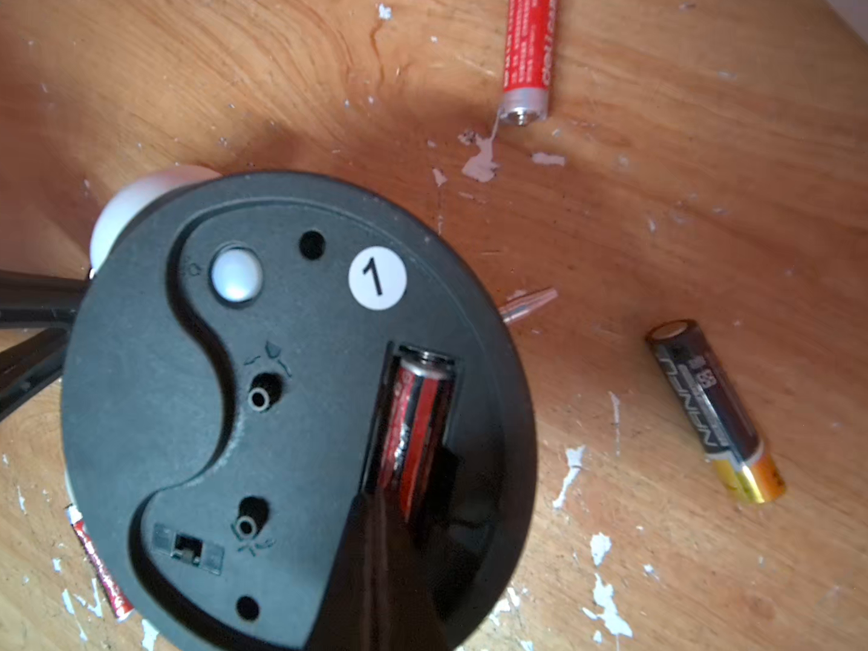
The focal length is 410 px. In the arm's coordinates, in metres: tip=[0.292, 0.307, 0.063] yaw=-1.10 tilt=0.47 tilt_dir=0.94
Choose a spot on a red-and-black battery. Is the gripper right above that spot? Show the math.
Red-and-black battery: at (414, 420)
Going straight down, the gripper lands at: (410, 430)
Error right in the picture ≈ 0.008 m
Error up in the picture ≈ 0.023 m
Picture right, in the arm's axes = (cos(yaw), sin(yaw)) = (cos(-1.10), sin(-1.10)) = (0.454, -0.891)
Picture up, in the arm's axes = (-sin(yaw), cos(yaw)) = (0.891, 0.454)
Move = error right × picture right + error up × picture up = 0.008 × (0.454, -0.891) + 0.023 × (0.891, 0.454) = (0.024, 0.003) m
Target = tip + move = (0.292, 0.307) + (0.024, 0.003) = (0.316, 0.310) m
Length of the move = √(0.024² + 0.003²) = 0.024 m
Lined up (within 0.02 m)? 0.024 ≥ 0.02, so no
